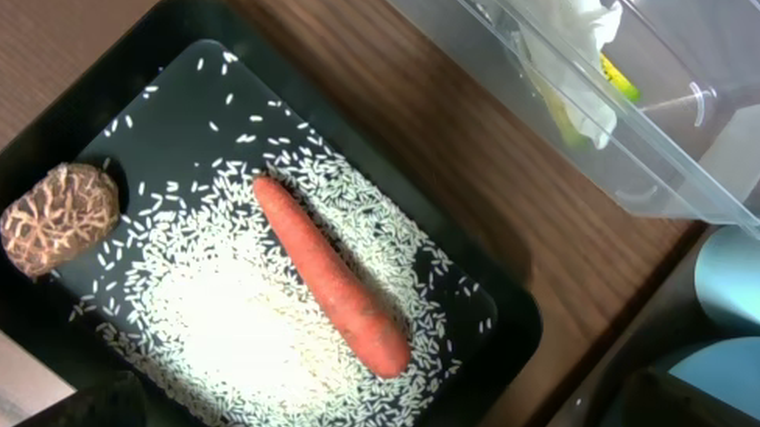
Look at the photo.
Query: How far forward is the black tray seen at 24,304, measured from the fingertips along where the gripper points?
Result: About 6 inches.
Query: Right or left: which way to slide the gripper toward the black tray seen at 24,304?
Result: Left, that's it.
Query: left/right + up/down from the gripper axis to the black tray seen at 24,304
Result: It's 7 inches to the left and 3 inches down in the gripper's frame.
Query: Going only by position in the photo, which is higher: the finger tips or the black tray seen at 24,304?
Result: The black tray seen at 24,304 is higher in the photo.
